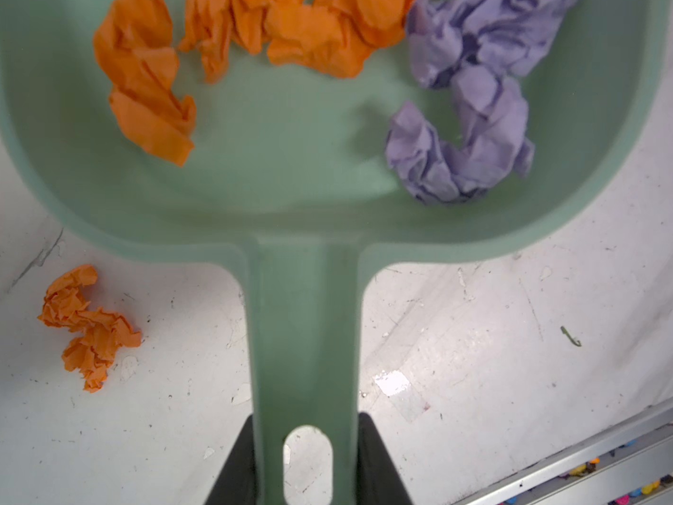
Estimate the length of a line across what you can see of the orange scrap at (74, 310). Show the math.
Actual size ≈ 6.5 cm
Opposite edges: (54, 281), (112, 363)
Size in the image = √((112 - 54)² + (363 - 281)²) = 100 px
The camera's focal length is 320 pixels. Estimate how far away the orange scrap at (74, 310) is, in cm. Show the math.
Depth = focal length · actual size / size in the image = 320 · 6.5 / 100 = 20.8 cm
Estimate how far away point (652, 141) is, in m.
0.224
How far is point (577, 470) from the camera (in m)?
0.224
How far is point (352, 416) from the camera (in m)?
0.071
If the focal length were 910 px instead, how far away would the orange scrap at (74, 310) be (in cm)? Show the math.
Depth = focal length · actual size / size in the image = 910 · 6.5 / 100 = 59.1 cm
